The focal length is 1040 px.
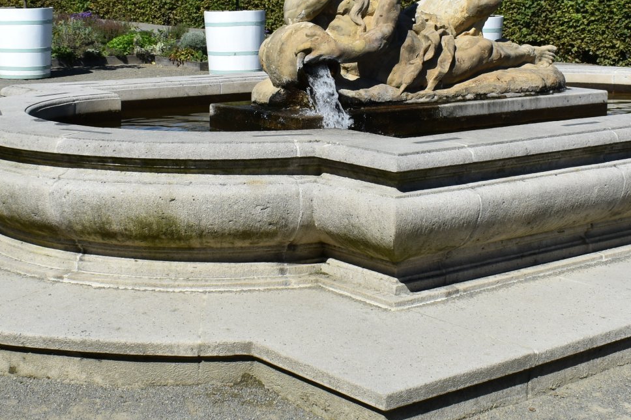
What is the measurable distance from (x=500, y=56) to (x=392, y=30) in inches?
46.4

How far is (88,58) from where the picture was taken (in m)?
18.1

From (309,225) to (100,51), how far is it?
1405 cm

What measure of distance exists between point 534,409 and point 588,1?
47.1 ft

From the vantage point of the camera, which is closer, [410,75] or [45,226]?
[45,226]

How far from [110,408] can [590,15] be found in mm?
14874

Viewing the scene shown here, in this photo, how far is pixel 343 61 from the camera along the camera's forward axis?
6.20 meters

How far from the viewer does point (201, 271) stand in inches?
199

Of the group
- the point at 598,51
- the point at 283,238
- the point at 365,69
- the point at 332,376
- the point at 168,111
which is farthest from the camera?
the point at 598,51

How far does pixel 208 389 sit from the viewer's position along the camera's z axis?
432 centimetres

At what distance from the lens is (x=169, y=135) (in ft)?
16.3

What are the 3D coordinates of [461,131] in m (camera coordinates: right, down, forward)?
(0.82, -0.44, 5.88)

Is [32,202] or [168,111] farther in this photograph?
[168,111]

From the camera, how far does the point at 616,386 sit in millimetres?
4422

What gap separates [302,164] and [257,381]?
110 cm

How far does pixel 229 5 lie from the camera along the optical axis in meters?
22.9

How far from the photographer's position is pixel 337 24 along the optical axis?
6.30 metres

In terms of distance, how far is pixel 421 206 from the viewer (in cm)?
462

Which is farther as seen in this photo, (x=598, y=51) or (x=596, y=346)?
(x=598, y=51)

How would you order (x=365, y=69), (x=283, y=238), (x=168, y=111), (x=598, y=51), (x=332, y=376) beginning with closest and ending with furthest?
(x=332, y=376) → (x=283, y=238) → (x=365, y=69) → (x=168, y=111) → (x=598, y=51)

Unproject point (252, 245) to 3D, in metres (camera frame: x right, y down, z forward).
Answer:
(-0.30, 0.17, 5.01)

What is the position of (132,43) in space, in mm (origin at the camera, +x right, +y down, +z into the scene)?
(-3348, -3037, 18773)

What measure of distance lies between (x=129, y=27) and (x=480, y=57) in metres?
16.9
